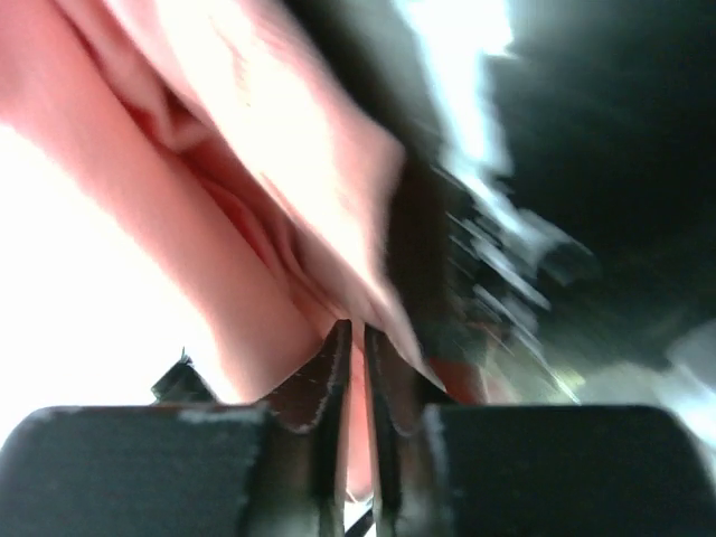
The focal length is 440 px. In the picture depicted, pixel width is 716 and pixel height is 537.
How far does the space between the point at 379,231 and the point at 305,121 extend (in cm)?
2.7

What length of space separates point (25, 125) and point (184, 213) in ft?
0.12

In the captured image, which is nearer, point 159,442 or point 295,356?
point 159,442

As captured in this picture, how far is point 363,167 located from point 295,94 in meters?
0.02

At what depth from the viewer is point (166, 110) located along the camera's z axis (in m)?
0.11

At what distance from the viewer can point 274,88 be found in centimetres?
7.7

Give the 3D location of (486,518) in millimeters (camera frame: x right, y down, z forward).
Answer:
(9, 17, 30)

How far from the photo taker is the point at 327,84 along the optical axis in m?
0.07

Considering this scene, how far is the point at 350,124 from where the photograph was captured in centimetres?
7.1

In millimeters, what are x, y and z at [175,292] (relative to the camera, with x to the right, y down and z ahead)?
(-46, 5, 108)

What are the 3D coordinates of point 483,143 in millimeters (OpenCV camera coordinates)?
(15, -16, 55)

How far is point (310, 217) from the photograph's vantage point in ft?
0.33

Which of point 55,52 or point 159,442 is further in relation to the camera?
point 55,52

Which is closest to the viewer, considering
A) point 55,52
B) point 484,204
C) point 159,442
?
point 159,442

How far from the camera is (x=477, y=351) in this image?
0.11 m

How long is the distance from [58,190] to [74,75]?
2.7 cm

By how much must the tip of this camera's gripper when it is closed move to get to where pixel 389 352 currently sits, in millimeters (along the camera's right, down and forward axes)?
(9, 1, -37)

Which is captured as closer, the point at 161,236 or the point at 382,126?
the point at 382,126

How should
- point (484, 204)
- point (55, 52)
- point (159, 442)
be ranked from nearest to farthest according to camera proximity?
point (159, 442) → point (484, 204) → point (55, 52)

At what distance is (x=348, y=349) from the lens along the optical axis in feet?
0.40

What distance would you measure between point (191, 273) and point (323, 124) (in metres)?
0.06

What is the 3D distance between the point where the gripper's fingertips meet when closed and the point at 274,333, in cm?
3.8

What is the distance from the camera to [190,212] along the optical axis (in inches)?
4.32

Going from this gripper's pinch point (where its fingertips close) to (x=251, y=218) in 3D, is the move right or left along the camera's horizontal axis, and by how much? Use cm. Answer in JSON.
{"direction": "left", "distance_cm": 2.9}

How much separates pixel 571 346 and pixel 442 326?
0.125ft

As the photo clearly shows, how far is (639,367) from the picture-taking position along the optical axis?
0.07 metres
